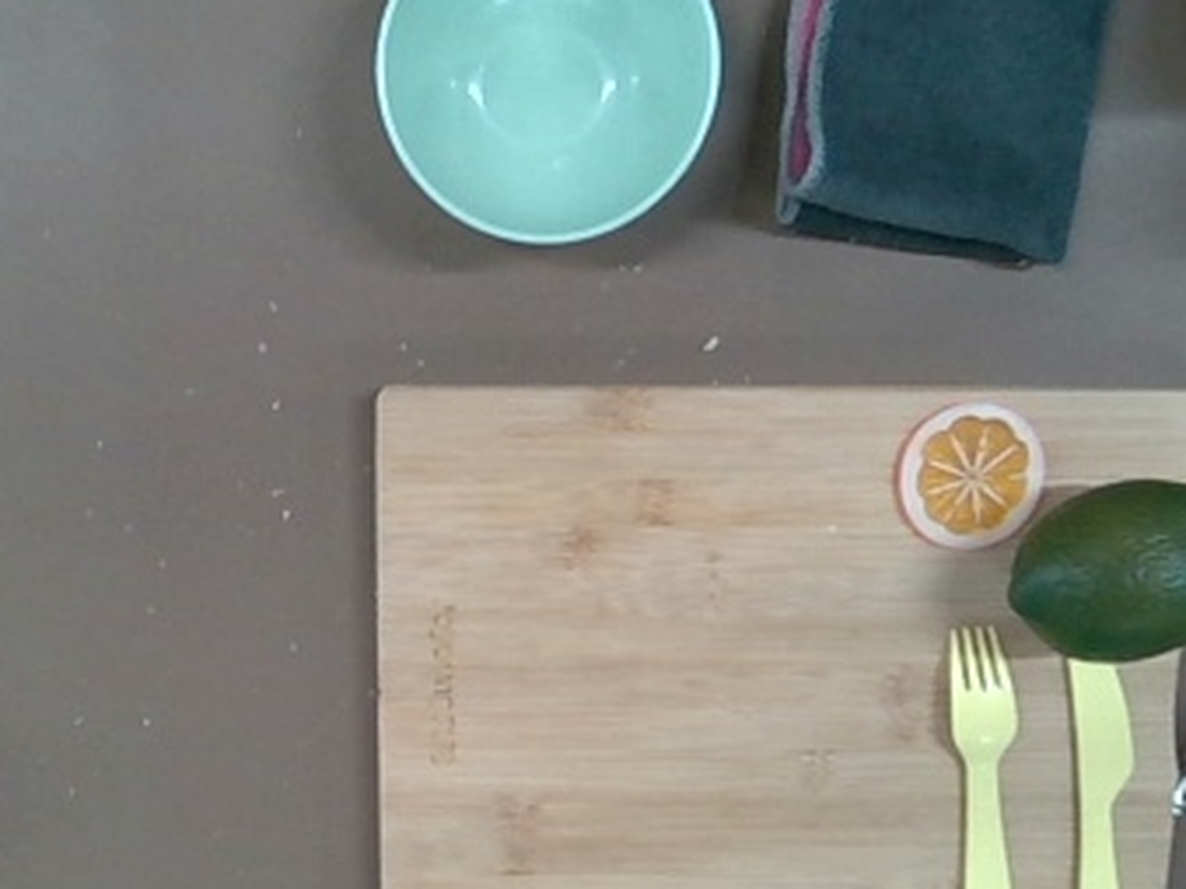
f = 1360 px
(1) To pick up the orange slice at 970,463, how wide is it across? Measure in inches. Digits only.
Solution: 2.2
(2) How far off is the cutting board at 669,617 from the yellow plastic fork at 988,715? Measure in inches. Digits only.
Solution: 5.2
